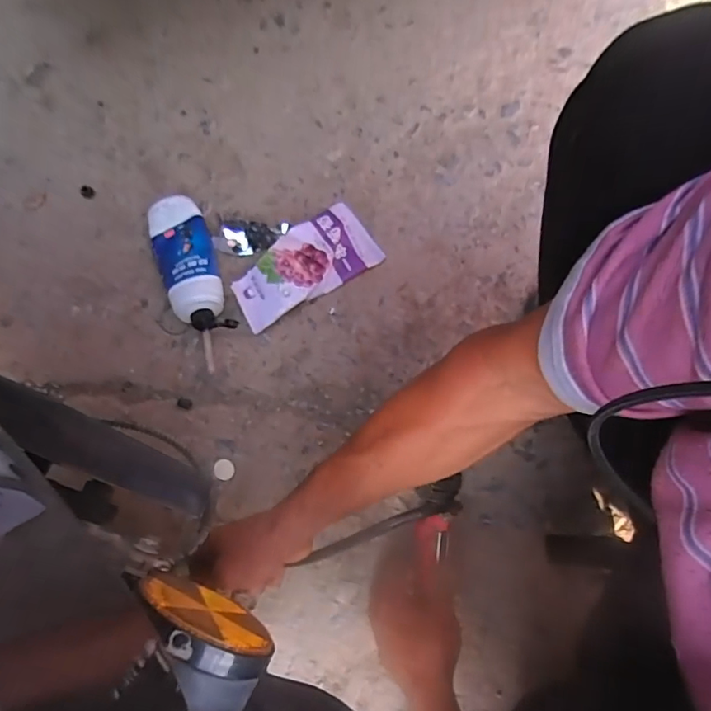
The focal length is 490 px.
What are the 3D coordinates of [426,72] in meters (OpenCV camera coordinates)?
(0.104, -0.414, 0.767)

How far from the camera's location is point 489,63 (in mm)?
767

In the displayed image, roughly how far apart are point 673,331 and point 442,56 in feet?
2.279

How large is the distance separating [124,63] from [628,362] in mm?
816

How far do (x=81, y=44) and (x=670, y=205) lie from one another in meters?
0.879

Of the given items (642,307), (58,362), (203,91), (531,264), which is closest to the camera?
(642,307)

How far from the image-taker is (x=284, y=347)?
632 mm

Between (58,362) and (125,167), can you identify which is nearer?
(58,362)

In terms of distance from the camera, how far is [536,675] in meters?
0.527

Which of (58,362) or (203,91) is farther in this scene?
(203,91)

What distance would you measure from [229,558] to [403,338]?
34.8cm

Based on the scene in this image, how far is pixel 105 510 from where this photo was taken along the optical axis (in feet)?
1.327

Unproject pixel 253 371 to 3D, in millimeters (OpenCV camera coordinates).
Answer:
(-131, 23, 623)

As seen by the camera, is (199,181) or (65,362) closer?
(65,362)

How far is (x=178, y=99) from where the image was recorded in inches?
29.26

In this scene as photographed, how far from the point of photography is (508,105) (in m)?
0.757

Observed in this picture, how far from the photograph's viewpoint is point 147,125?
72.5 cm

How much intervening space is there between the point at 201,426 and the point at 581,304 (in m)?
0.475

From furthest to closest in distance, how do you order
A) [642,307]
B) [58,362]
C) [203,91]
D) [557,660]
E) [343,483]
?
[203,91], [58,362], [557,660], [343,483], [642,307]

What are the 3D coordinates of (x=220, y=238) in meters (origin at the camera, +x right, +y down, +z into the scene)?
(-0.180, -0.152, 0.659)

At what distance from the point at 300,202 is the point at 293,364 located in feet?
0.780

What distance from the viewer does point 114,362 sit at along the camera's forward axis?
62.2cm

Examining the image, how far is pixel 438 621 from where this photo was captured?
0.456m
